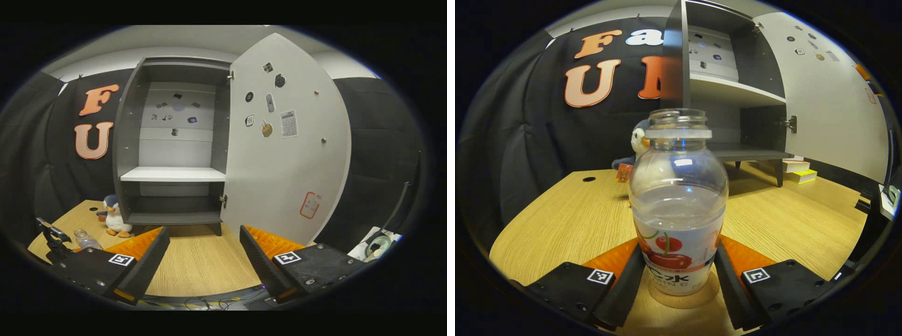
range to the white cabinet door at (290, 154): 25.3 cm
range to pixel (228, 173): 53.4 cm
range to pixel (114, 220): 48.7 cm
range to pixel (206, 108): 79.9 cm
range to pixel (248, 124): 39.9 cm
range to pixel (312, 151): 20.5 cm
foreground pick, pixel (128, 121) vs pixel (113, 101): Pixel (128, 121)
